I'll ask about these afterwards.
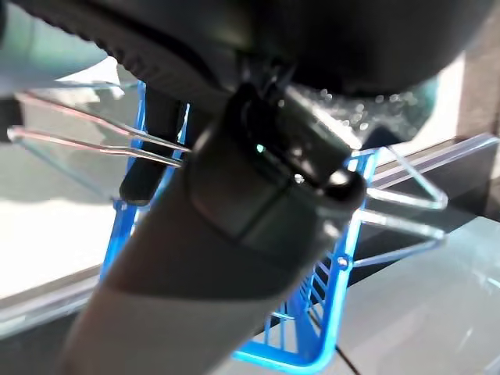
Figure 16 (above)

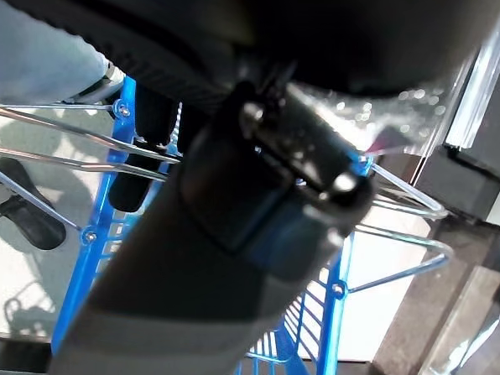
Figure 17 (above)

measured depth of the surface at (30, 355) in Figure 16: 44.3 centimetres
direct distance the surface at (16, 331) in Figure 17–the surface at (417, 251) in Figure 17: 114.3 centimetres
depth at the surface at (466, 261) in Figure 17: 77.6 centimetres
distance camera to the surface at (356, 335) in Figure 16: 63.4 centimetres
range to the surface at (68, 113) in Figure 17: 47.8 centimetres
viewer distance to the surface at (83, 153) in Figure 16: 49.9 centimetres
